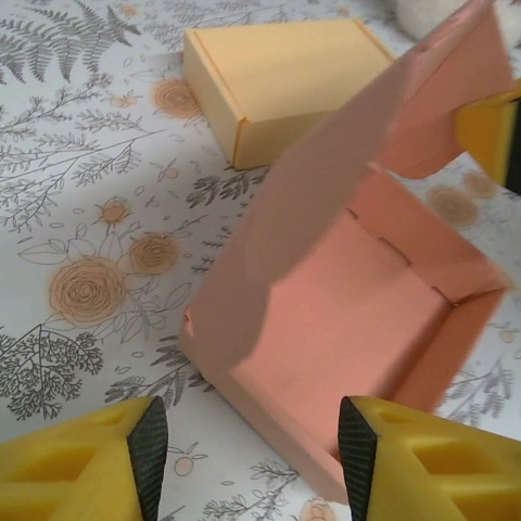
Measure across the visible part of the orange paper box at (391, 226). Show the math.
Physical size ≈ 19.1 cm
Edges: (262, 435), (503, 47)
Apparent size = √((503 − 262)² + (435 − 47)²) = 457 px
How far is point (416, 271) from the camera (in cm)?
26.4
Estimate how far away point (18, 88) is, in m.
0.300
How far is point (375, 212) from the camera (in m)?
0.258
